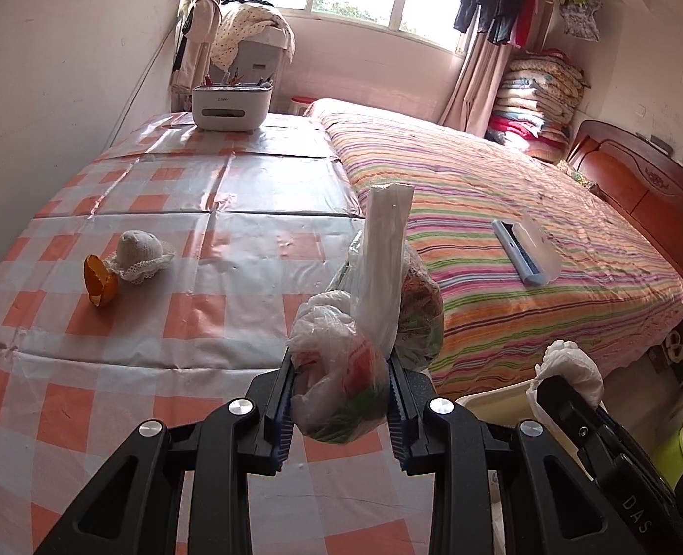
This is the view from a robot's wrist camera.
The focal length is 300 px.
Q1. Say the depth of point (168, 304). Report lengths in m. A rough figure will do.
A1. 0.26 metres

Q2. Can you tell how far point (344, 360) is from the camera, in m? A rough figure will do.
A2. 0.08 metres

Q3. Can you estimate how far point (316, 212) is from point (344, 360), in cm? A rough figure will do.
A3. 38 centimetres

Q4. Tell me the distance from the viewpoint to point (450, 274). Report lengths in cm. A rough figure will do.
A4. 38 centimetres

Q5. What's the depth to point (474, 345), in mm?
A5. 340 millimetres

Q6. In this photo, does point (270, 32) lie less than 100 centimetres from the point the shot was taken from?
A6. no

